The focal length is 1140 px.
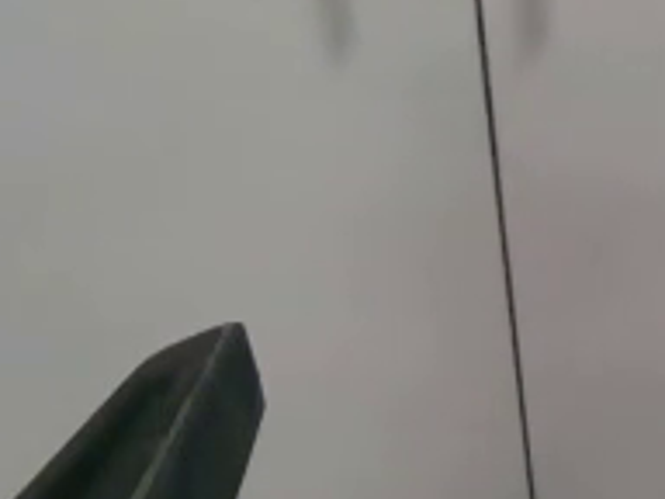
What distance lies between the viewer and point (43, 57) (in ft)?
1.72

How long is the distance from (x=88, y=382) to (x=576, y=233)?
27.6 centimetres

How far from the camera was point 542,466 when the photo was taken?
653 mm

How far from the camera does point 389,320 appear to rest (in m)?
0.59

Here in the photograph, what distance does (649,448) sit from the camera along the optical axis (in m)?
0.63

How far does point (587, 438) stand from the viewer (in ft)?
2.08

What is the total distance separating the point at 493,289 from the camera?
22.54 inches

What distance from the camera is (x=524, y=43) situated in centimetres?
49.0

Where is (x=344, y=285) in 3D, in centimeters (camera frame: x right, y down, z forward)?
(0.9, 1.8, 58.2)

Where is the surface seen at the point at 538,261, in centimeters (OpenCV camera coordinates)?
(10.4, 0.5, 55.9)

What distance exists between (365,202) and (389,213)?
1.3cm

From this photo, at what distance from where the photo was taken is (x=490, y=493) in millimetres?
672

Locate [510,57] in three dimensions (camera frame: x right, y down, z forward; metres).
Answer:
(0.079, -0.083, 0.495)

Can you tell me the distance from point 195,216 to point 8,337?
0.430 ft

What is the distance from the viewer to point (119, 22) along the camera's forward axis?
0.51m

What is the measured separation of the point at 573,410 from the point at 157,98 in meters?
0.27
